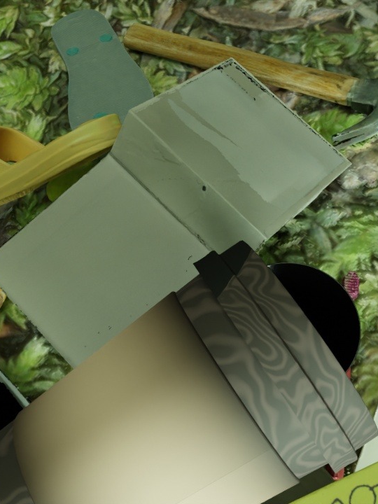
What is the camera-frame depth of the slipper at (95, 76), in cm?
75.7
